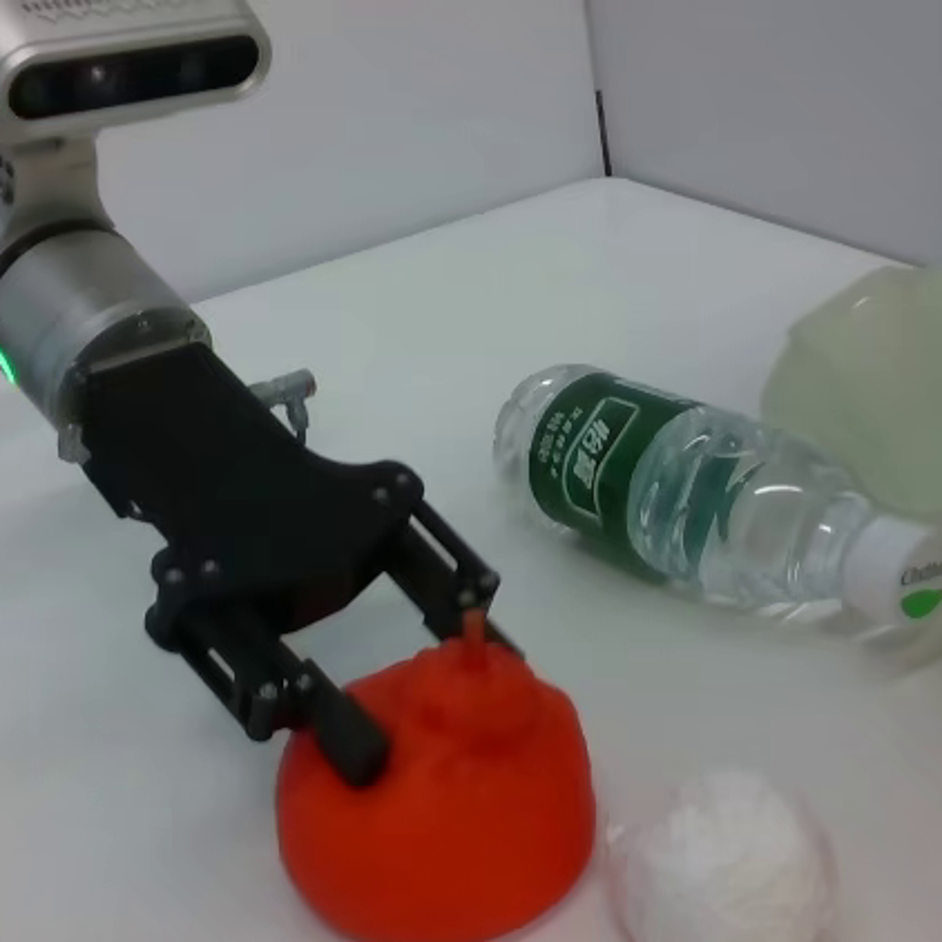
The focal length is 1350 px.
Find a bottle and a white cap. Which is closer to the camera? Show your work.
Bottle: at (717, 501), depth ≈ 43.7 cm
White cap: at (900, 559), depth ≈ 39.2 cm
Comparison: 39.2 < 43.7
Closer to the camera: white cap
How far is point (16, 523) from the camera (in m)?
0.634
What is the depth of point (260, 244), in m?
0.888
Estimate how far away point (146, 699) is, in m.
0.482
